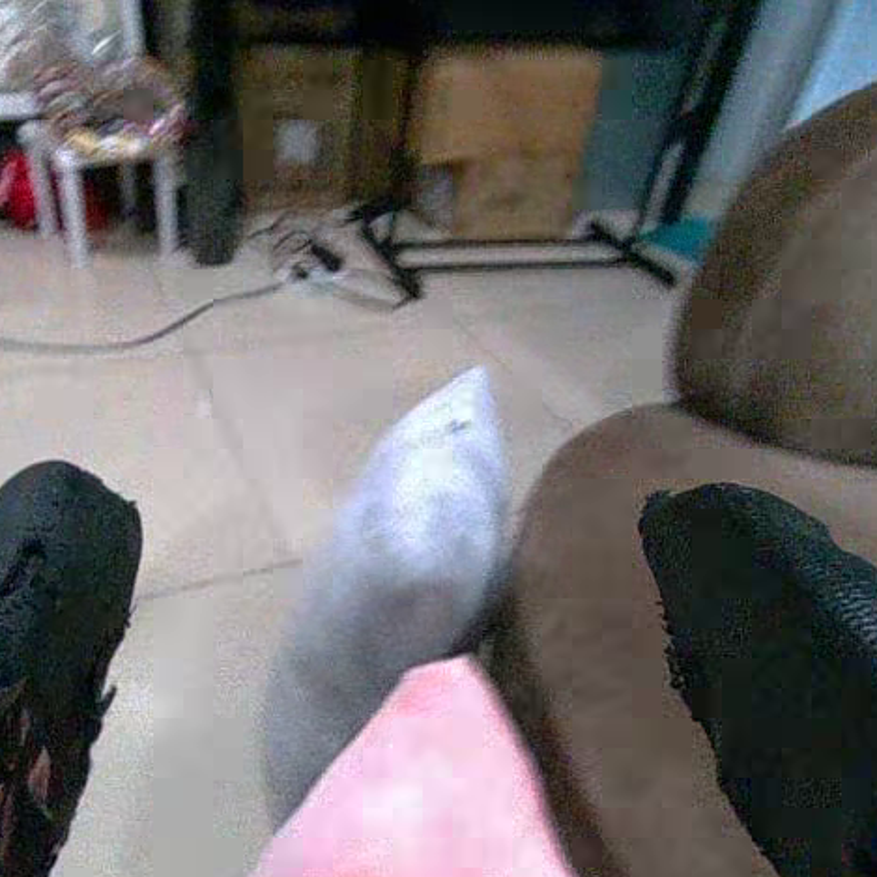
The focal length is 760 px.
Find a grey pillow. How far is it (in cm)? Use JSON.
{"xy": [399, 543], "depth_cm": 48.1}
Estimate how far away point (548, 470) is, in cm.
59.8
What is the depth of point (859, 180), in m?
0.532
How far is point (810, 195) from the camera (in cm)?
54.2
